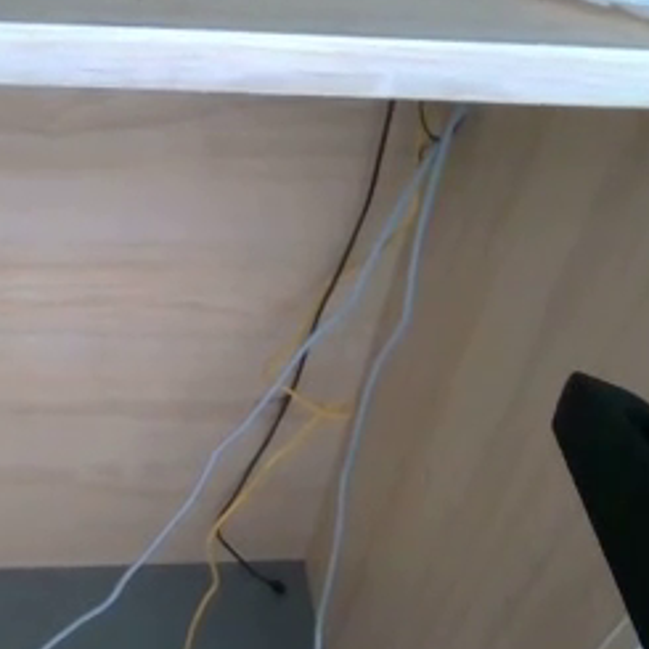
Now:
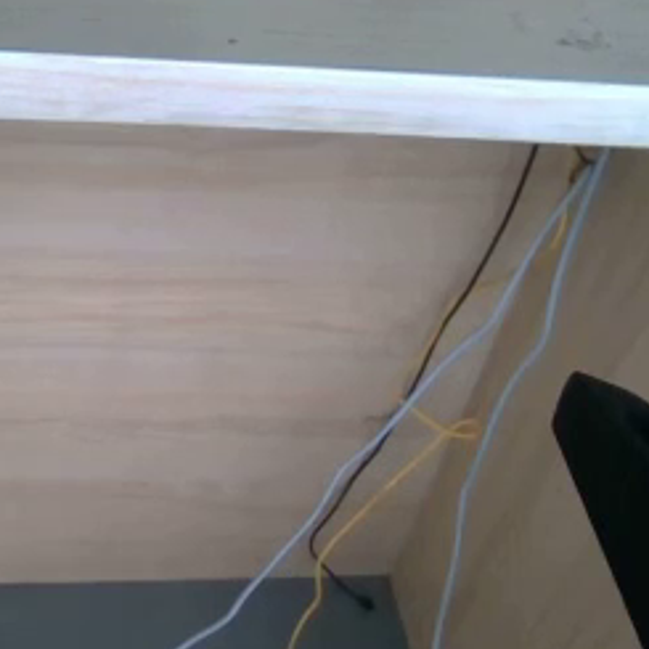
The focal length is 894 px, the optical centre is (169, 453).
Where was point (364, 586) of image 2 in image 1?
[273, 571]
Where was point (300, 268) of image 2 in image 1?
[170, 251]
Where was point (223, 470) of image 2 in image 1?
[121, 454]
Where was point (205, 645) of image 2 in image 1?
[112, 629]
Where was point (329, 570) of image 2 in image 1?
[238, 555]
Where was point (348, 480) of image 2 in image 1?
[247, 464]
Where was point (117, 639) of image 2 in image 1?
[25, 624]
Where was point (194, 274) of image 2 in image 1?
[64, 257]
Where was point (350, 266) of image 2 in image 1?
[220, 247]
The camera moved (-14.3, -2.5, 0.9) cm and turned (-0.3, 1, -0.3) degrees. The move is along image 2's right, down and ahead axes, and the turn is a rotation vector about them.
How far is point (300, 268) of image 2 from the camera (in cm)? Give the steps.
Match in image 1: (170, 251)
Lens distortion: small
Corrected for the turn = (170, 251) rotated by (0.3, -1, 0.3) degrees = (155, 246)
Parallax in x = 155 - 300 = -145 px
Pixels from centre = 155 - 169 = -14 px
Depth = (focal length · move right - pixels from centre · move ahead) / parallax = (894 · (-14.3) - (-14) · 0.9) / (-145) = (-12784.2 - (-12.6)) / (-145) = -12771.6 / (-145) = 88.1 cm
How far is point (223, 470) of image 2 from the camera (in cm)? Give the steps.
Match in image 1: (121, 454)
Lens distortion: small
Corrected for the turn = (121, 454) rotated by (0.3, -1, 0.3) degrees = (105, 449)
Parallax in x = 105 - 223 = -118 px
Pixels from centre = 105 - 169 = -64 px
Depth = (focal length · move right - pixels from centre · move ahead) / parallax = (894 · (-14.3) - (-64) · 0.9) / (-118) = (-12784.2 - (-57.6)) / (-118) = -12726.6 / (-118) = 107.9 cm
